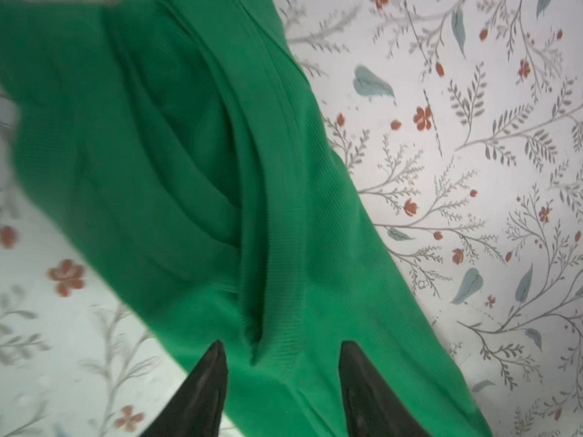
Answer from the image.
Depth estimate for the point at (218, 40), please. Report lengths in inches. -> About 4.8 inches
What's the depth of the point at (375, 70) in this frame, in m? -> About 0.165 metres
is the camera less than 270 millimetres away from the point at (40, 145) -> Yes
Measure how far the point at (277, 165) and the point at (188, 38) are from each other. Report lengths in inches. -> About 2.9 inches
